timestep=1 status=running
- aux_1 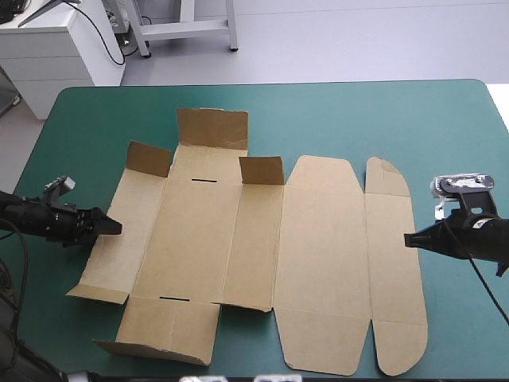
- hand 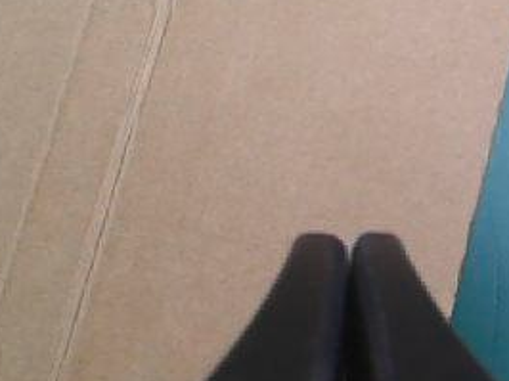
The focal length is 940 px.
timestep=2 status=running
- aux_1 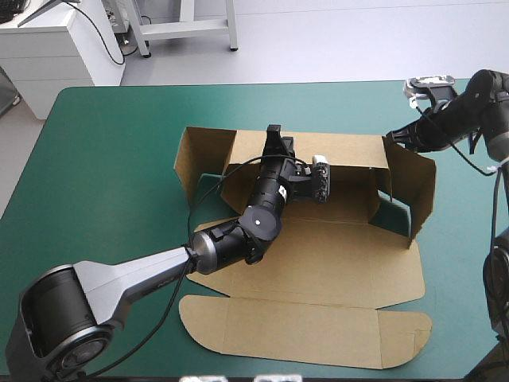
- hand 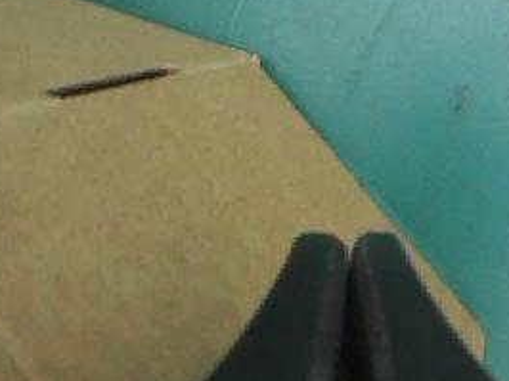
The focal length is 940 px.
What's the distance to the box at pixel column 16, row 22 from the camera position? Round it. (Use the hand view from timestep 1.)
About 0.28 meters
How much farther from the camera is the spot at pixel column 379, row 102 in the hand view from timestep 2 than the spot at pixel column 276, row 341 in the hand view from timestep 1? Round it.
0.18 meters
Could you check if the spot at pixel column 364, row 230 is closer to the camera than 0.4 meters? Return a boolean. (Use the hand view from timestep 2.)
True
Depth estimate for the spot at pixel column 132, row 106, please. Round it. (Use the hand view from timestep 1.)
About 0.27 meters
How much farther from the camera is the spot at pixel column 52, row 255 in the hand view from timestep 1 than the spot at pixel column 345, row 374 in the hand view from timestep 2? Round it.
0.17 meters
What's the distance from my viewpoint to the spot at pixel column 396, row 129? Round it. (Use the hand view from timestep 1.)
About 0.26 meters
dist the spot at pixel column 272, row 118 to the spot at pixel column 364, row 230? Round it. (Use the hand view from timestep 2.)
About 0.04 meters
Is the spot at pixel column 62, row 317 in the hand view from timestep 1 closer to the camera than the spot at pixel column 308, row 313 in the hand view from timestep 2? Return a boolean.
False
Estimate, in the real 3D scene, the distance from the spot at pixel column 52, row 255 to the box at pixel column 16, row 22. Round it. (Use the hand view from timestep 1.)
About 0.07 meters
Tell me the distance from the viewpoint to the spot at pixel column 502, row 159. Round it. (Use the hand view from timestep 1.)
About 0.25 meters
